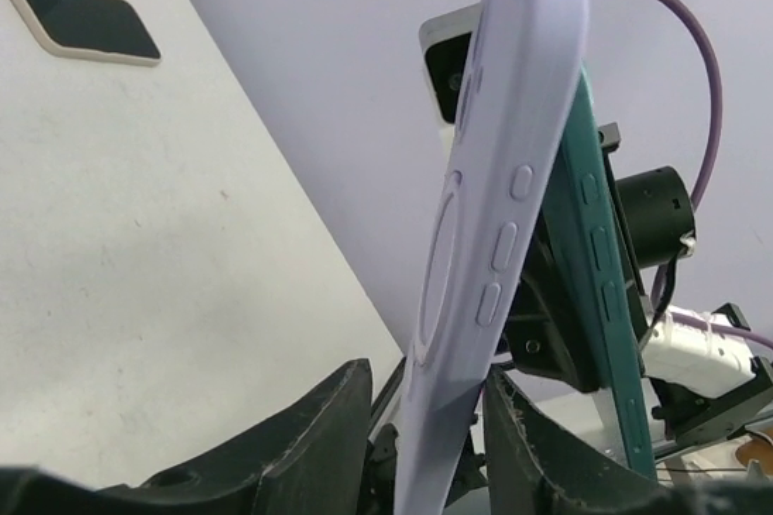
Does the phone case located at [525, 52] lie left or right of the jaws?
right
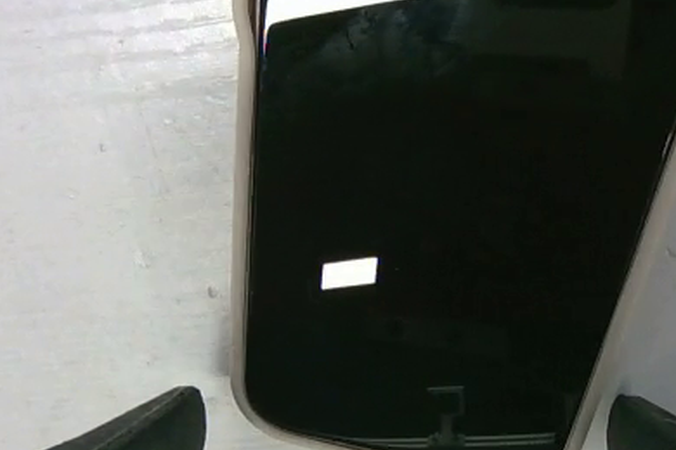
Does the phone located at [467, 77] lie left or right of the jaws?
right
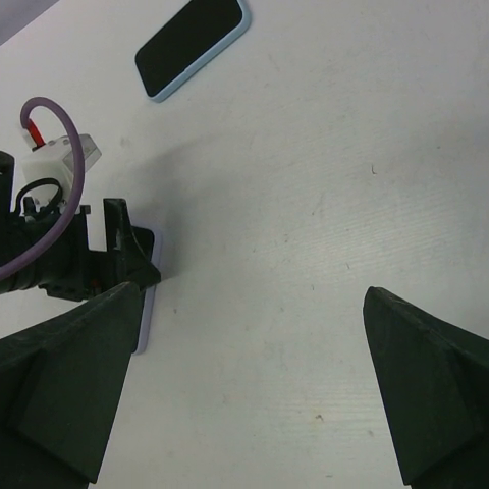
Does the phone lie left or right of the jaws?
left
